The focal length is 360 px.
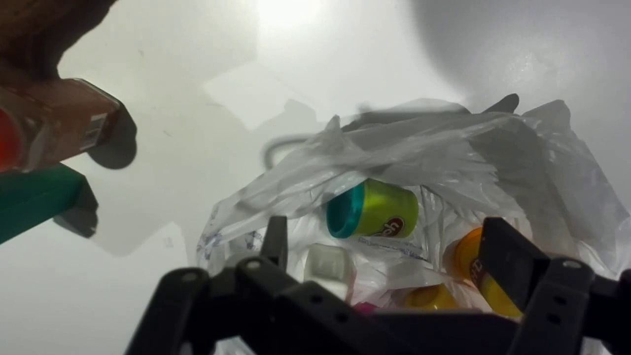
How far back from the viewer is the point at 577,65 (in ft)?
0.829

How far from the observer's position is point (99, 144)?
11.28 inches

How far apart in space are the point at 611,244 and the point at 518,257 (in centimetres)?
14.0

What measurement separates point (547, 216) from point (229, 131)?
24.5cm

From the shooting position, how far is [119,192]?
0.315m

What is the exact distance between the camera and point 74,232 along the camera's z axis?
0.334 m

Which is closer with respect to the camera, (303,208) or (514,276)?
(514,276)

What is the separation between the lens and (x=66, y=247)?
1.115ft

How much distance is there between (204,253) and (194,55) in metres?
0.146

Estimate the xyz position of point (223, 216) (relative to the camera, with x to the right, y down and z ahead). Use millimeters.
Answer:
(-60, 24, 234)

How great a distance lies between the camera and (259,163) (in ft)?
0.970

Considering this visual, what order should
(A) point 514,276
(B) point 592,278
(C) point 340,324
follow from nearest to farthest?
(C) point 340,324
(B) point 592,278
(A) point 514,276

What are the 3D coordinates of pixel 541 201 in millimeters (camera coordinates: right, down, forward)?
(156, 15, 251)

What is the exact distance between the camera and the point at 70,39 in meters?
0.273

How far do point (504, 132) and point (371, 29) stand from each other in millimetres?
114

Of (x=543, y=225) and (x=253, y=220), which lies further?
(x=543, y=225)

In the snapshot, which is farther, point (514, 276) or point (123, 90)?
point (123, 90)

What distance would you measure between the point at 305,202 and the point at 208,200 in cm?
11.4

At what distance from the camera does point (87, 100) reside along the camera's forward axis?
0.256m

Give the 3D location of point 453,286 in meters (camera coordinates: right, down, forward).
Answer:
(0.116, 0.090, 0.307)

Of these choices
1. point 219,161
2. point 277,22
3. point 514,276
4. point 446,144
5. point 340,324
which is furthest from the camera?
point 219,161

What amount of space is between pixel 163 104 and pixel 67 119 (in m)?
0.068

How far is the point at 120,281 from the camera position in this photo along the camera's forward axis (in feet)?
1.146
